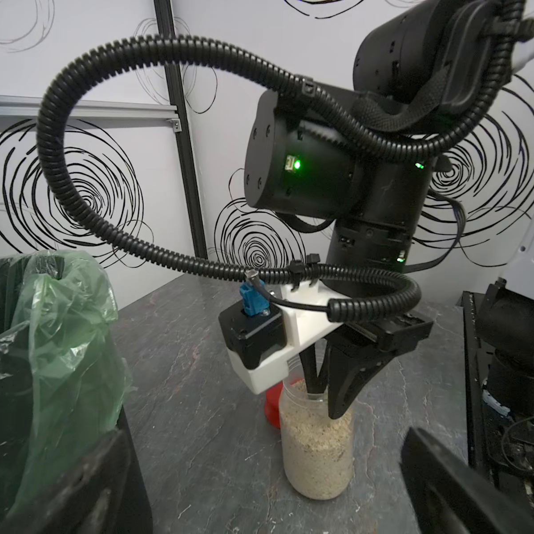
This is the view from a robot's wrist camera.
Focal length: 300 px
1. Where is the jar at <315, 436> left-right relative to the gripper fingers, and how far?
0.047 metres to the right
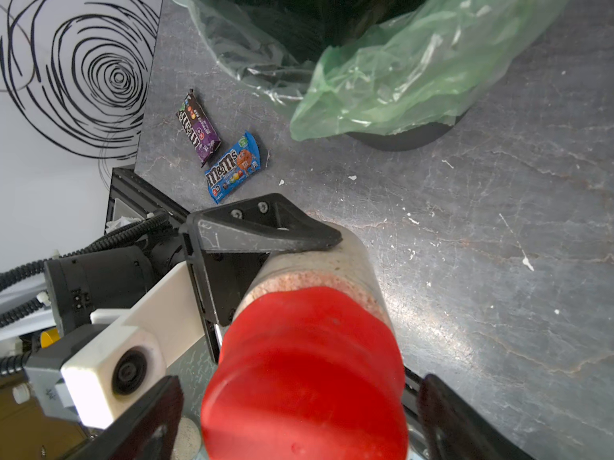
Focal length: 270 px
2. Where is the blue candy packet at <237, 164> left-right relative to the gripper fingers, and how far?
0.108 metres to the left
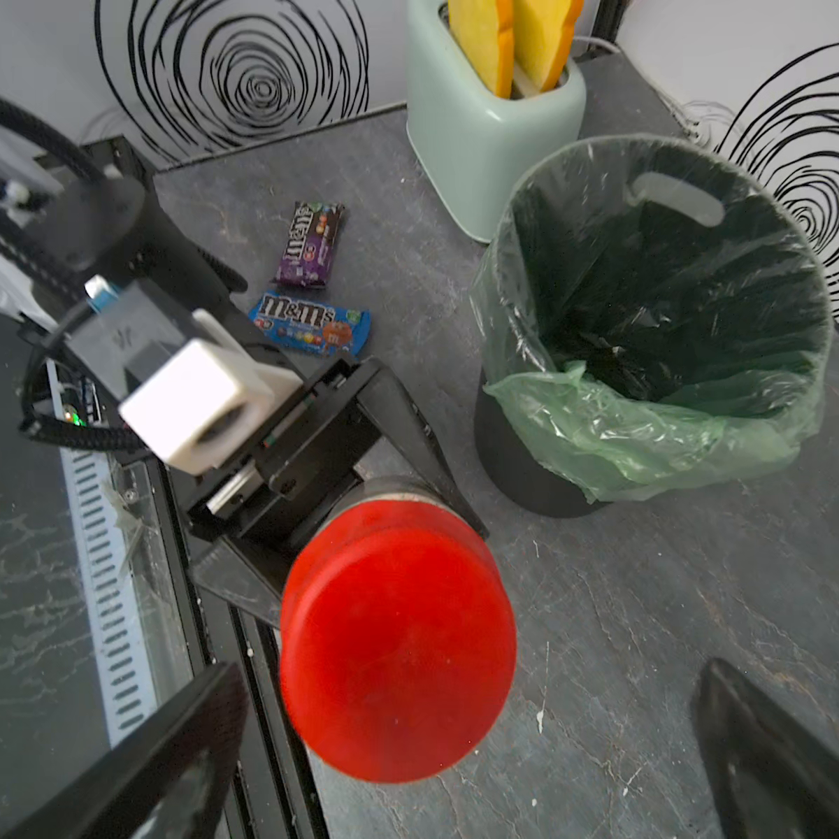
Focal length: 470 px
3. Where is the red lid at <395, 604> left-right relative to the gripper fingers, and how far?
0.020 metres to the left
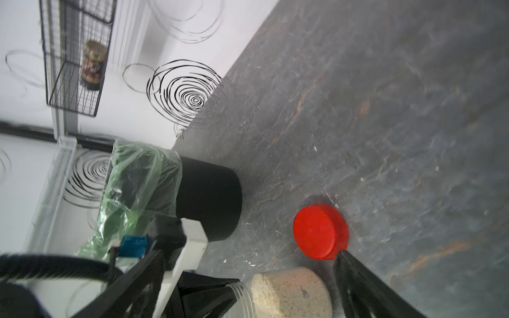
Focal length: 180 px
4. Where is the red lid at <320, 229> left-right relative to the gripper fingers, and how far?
0.094 metres to the right
